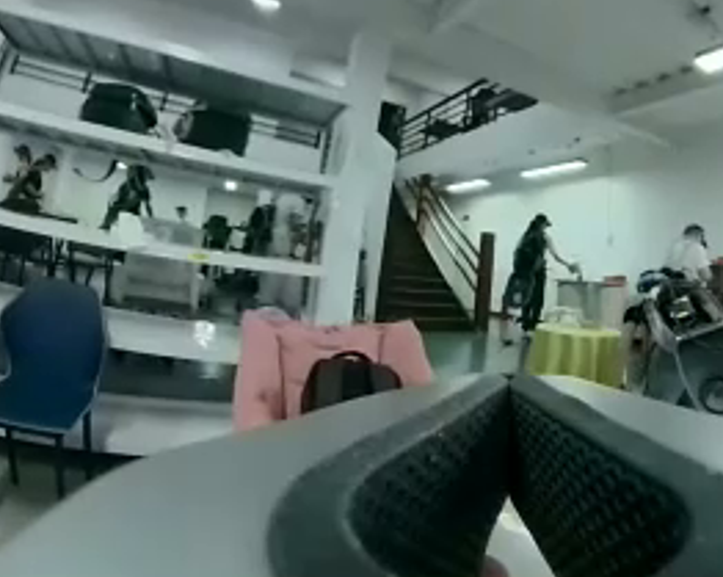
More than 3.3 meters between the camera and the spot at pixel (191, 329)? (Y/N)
N
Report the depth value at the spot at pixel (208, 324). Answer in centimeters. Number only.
241.7
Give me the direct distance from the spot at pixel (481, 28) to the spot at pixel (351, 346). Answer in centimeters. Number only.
250.1
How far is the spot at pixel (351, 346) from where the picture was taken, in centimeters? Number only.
155.9
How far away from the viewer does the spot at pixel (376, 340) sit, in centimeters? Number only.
160.4
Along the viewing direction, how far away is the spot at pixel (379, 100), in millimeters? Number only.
2438
